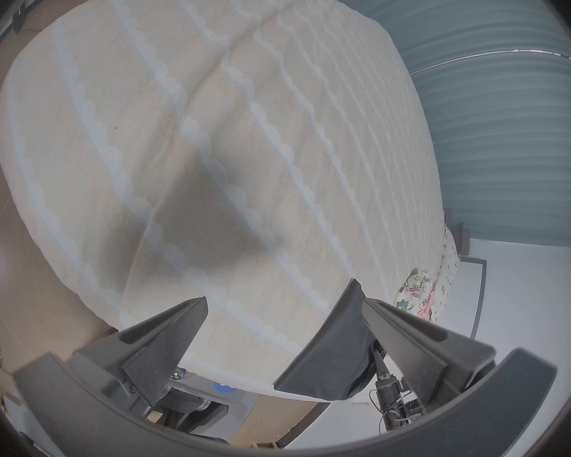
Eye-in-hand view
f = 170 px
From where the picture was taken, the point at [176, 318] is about 7 centimeters away.
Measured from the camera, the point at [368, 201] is 29 centimeters away.
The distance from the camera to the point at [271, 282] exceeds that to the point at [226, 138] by 5 centimeters.
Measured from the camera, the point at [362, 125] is 27 centimeters away.
